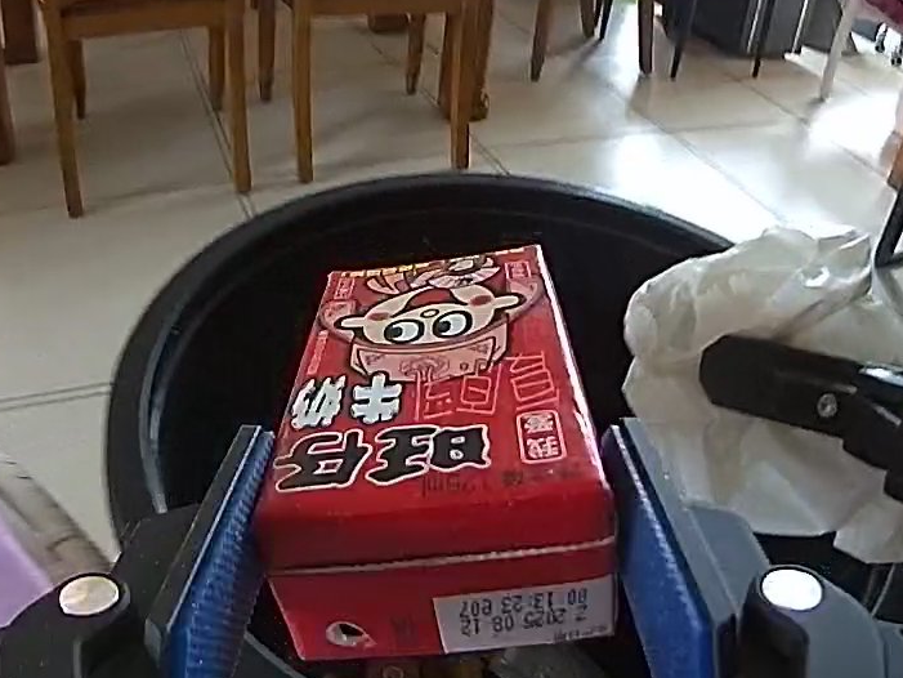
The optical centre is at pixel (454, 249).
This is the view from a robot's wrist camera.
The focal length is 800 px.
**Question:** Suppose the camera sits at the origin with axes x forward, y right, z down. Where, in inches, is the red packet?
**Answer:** [3.8, 0.0, 1.3]

